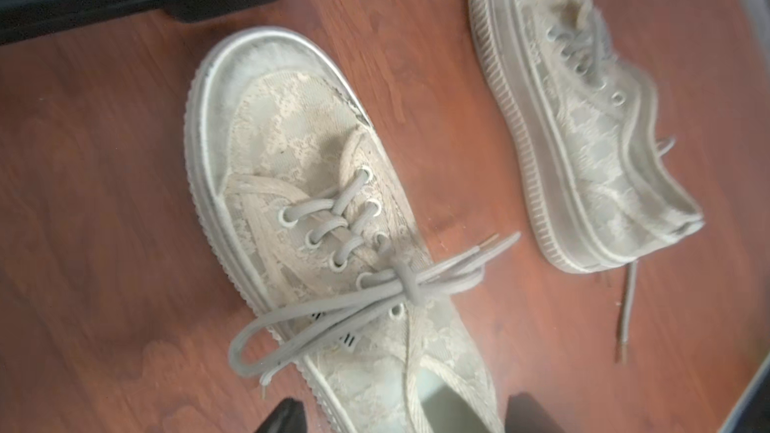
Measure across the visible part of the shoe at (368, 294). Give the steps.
Actual span ≈ 19.0 cm
Edge pixels: (186, 124), (497, 415)
Apparent span = √((497 − 186)² + (415 − 124)²) = 426 px
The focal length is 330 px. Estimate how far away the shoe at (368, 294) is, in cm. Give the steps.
Depth = focal length × actual span ÷ apparent span = 330 × 19.0 ÷ 426 = 14.7 cm
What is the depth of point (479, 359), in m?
0.17
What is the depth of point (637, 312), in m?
0.30
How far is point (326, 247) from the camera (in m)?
0.15
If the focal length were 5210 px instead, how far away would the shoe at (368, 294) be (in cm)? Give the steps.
Depth = focal length × actual span ÷ apparent span = 5210 × 19.0 ÷ 426 = 232.4 cm
